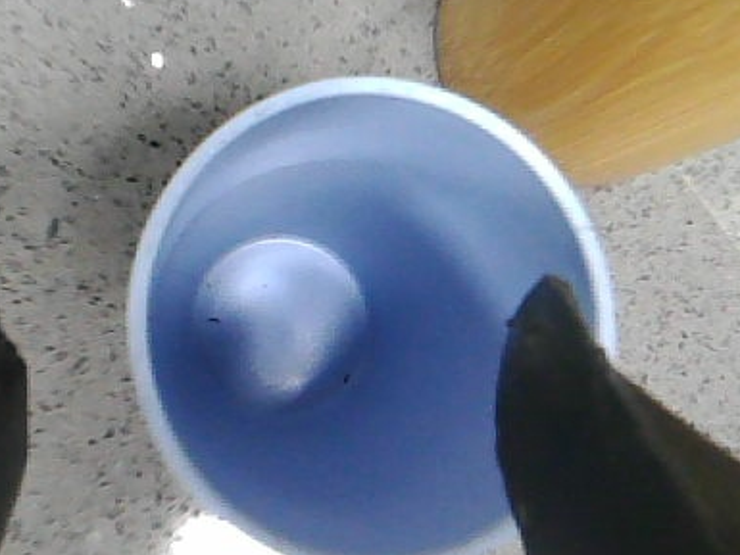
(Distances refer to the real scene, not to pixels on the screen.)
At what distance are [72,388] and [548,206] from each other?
0.14 m

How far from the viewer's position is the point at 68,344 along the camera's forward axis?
0.24 m

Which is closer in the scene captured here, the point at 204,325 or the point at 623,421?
the point at 623,421

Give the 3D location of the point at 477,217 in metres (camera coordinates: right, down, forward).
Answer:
(0.021, -0.012, 0.190)

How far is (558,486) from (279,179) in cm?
12.0

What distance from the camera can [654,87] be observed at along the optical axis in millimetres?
203

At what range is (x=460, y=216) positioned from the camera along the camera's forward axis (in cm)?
19.5

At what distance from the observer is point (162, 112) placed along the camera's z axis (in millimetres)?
253

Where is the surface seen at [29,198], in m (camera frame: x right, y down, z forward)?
(-0.090, -0.021, 0.243)

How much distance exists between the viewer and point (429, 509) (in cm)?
17.1

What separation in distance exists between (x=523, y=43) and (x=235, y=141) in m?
0.09

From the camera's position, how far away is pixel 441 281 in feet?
0.69

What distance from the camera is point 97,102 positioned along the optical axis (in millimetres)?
249

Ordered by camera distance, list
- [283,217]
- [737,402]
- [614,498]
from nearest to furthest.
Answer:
[614,498] → [283,217] → [737,402]

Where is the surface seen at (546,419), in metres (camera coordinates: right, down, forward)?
(0.019, 0.015, 0.108)

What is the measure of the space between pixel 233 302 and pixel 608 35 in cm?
11.6

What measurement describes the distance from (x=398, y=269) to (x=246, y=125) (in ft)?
0.27

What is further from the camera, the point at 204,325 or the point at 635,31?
the point at 204,325

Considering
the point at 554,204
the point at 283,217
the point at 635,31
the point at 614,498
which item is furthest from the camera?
the point at 283,217

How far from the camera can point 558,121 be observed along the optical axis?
23.8 cm

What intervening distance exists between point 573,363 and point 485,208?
0.08 m

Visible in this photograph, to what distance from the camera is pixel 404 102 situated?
6.48 inches

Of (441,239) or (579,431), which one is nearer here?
(579,431)
